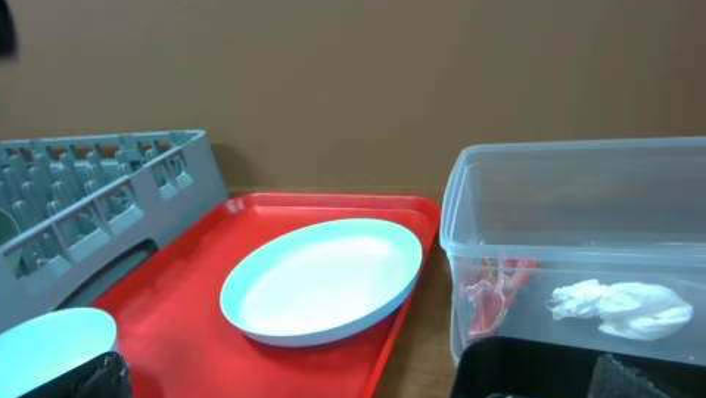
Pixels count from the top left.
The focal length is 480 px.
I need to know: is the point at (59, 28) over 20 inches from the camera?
yep
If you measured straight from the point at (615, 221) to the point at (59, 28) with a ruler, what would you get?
around 29.6 inches
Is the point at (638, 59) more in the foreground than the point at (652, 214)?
nope
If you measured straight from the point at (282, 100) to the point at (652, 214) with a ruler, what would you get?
around 17.3 inches
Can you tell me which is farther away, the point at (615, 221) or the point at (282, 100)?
the point at (282, 100)
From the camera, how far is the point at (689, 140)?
around 15.1 inches
